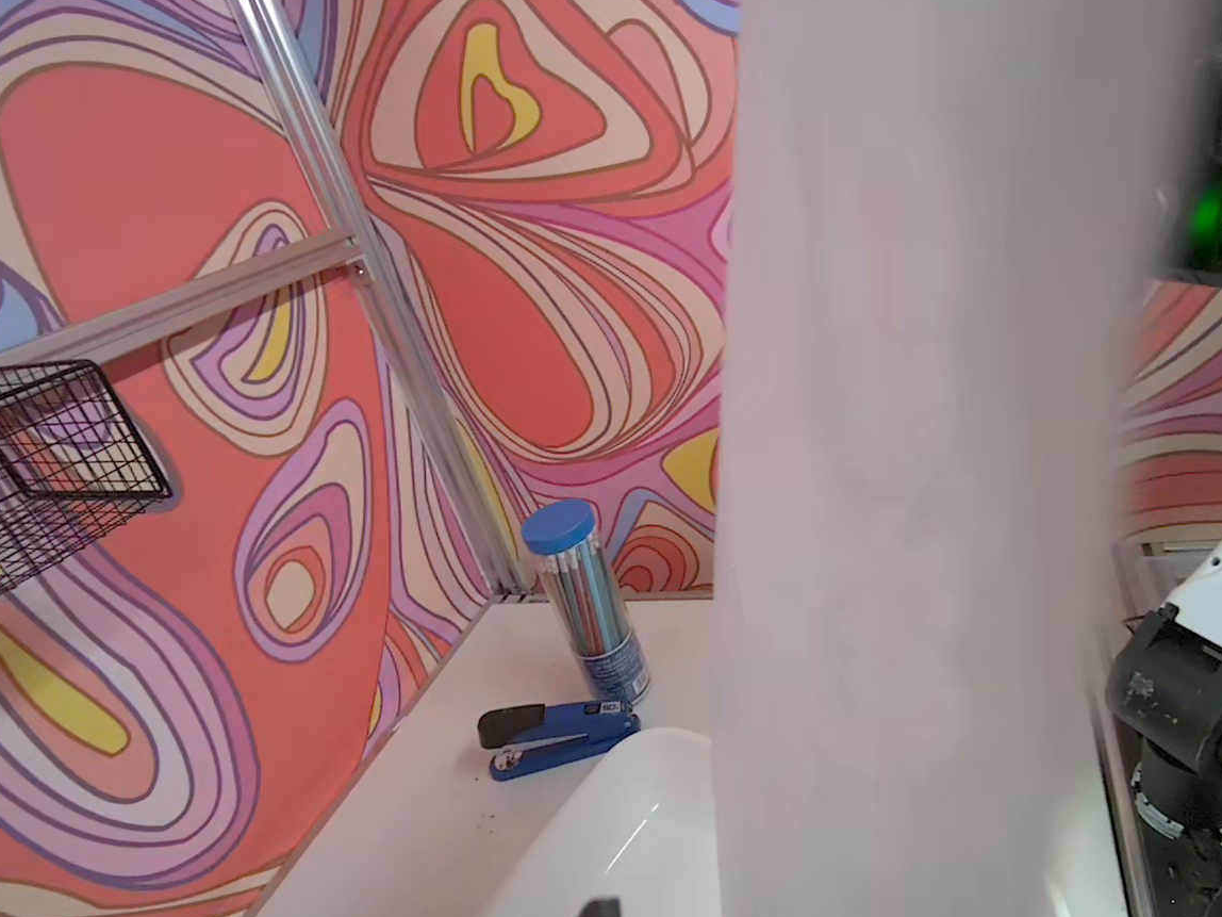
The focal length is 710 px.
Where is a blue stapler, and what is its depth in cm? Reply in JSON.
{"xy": [533, 736], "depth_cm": 69.4}
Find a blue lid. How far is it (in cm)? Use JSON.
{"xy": [562, 523], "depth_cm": 66.1}
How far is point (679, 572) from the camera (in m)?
0.952
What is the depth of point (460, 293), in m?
0.827
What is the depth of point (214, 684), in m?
0.673
